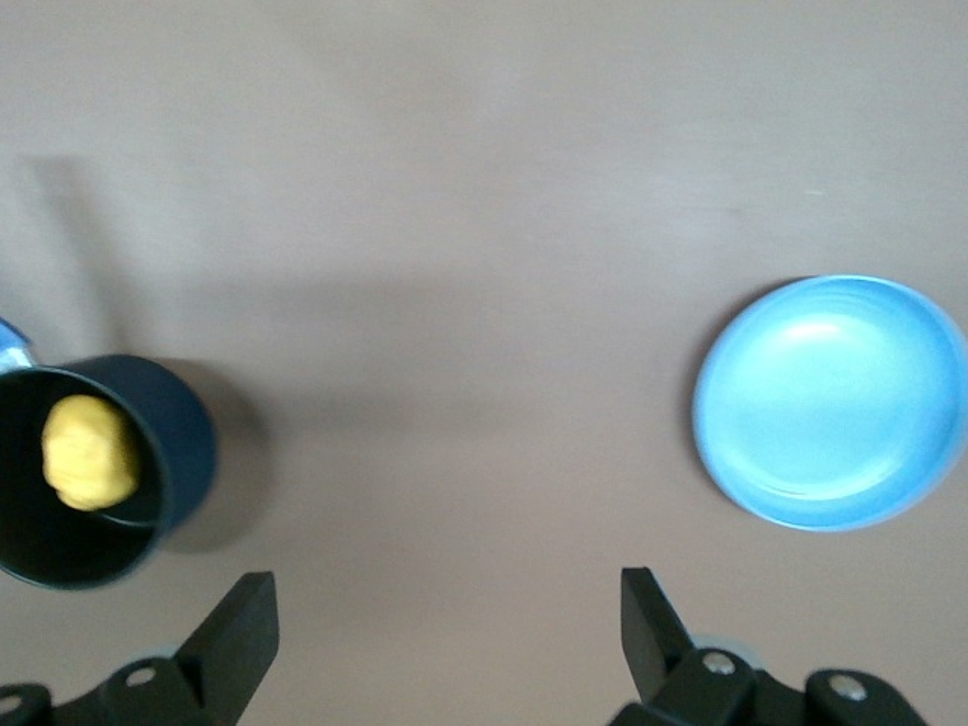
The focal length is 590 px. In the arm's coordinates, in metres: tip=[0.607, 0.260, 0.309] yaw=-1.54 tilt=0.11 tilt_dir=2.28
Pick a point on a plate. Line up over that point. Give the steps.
Plate: at (832, 394)
Spot straight below the gripper: (503, 369)
Error right in the image ≈ 0.252 m
Error up in the image ≈ -0.017 m
Image right, in the arm's axes = (cos(yaw), sin(yaw)) = (cos(-1.54), sin(-1.54)) = (0.031, -1.000)
Image up, in the arm's axes = (-sin(yaw), cos(yaw)) = (1.000, 0.031)
Move = error right × image right + error up × image up = 0.252 × (0.031, -1.000) + (-0.017) × (1.000, 0.031) = (-0.009, -0.253) m
New position = tip + move = (0.607, 0.260) + (-0.009, -0.253) = (0.598, 0.007) m
Distance to move = √((-0.009)² + (-0.253)²) = 0.253 m
Lined up before the move (within 0.02 m)? 0.253 ≥ 0.02, so no
